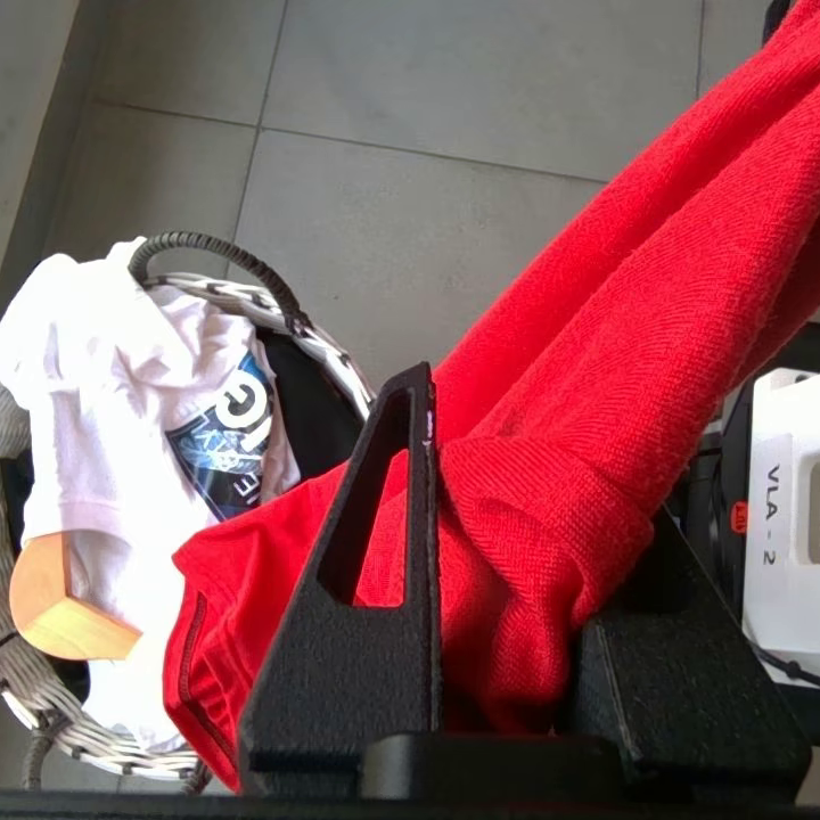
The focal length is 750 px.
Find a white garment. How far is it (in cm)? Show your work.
Location: (136, 374)
Edge pixels: (24, 520), (296, 465)
Apparent size = sqrt((296 - 24)^2 + (520 - 465)^2) = 278 px
True size: about 20.9 cm
Depth = focal length * true size / apparent size = 750 * 20.9 / 278 = 56.4 cm
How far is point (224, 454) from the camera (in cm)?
58.4
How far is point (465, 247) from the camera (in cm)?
100.6
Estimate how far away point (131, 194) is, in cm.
98.5
